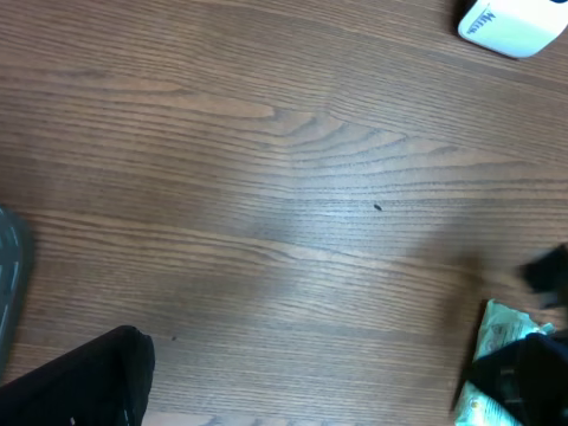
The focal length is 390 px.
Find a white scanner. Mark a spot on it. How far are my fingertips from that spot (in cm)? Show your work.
Where the fingertips would meet: at (328, 350), depth ~ 9.5 cm
White scanner: at (512, 27), depth ~ 35.8 cm
Forward = object depth - fingertip depth = 35.8 - 9.5 = 26.3 cm
Right of the fingertips ~ 17.0 cm
Down from the fingertips ~ -20.9 cm
Distance = sqrt(forward**2 + right**2 + down**2) = sqrt(26.3**2 + 17.0**2 + (-20.9)**2) = 37.6 cm
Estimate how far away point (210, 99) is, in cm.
34.4
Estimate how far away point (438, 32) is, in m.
0.388
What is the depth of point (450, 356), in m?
0.387
